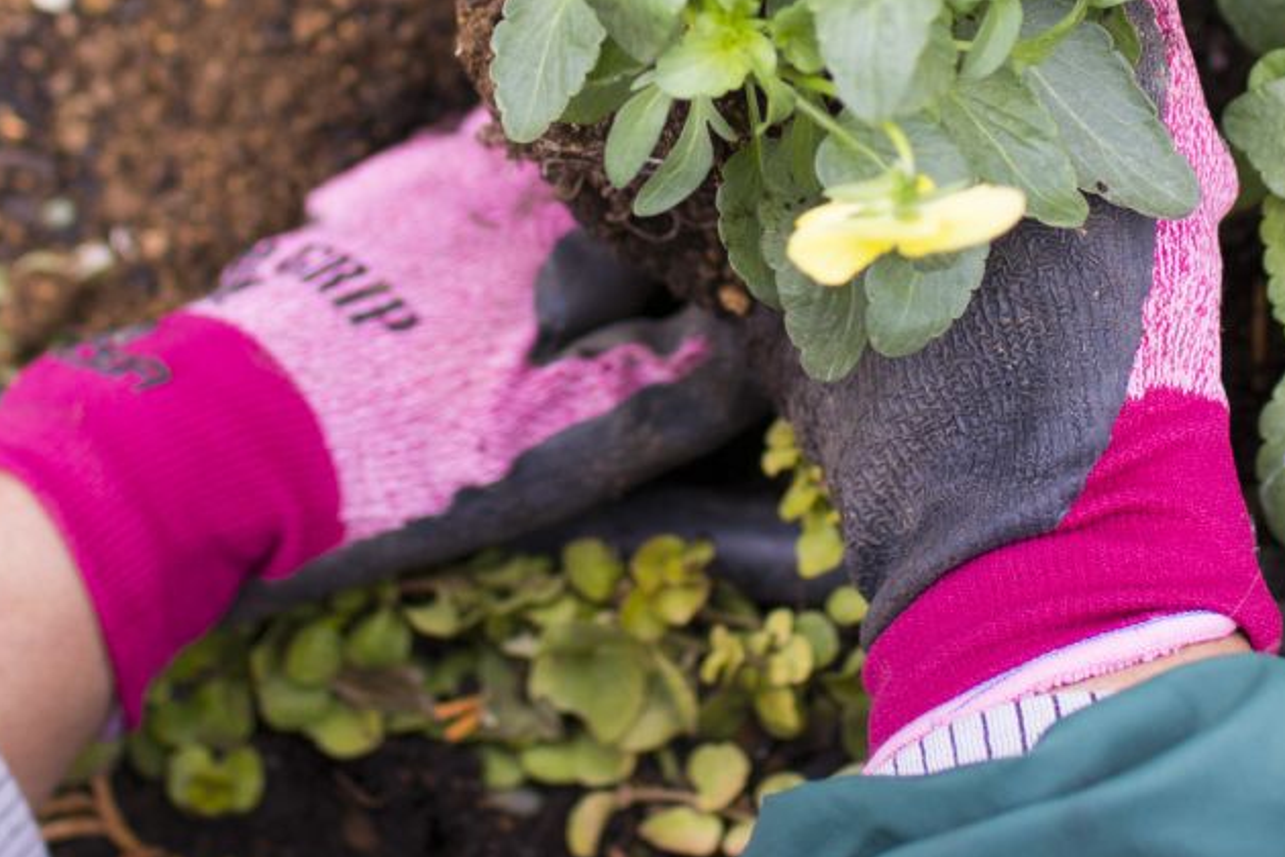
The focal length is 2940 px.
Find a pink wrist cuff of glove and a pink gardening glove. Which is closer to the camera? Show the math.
Pink wrist cuff of glove: pixel (1088, 568), depth ~ 55.3 cm
Pink gardening glove: pixel (353, 398), depth ~ 67.4 cm
Comparison: 55.3 < 67.4
Closer: pink wrist cuff of glove
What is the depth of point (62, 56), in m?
0.752
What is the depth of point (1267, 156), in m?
0.577
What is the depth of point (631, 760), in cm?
68.4
